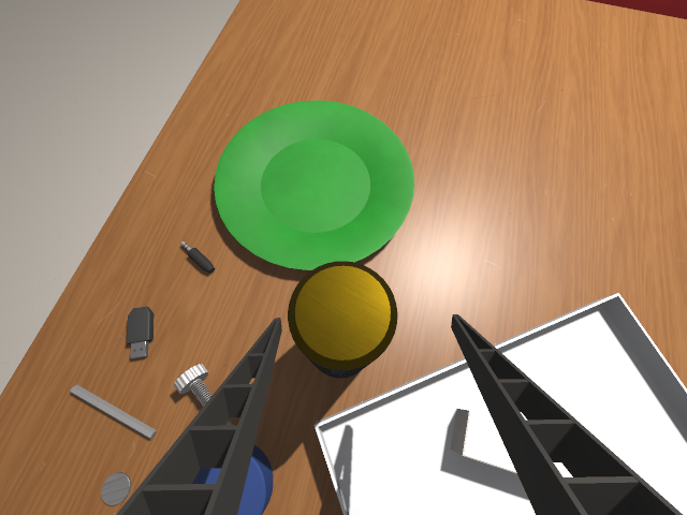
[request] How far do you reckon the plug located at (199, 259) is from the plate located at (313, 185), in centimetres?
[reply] Approx. 12.8 cm
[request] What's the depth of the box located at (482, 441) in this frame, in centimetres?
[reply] Approx. 23.2 cm
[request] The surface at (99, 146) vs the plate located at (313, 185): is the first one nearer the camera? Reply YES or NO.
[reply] NO
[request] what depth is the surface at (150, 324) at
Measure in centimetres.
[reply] Approx. 28.2 cm
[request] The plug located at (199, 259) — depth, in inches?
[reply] Approx. 11.8 in
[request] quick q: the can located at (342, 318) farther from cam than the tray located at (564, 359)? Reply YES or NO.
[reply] NO
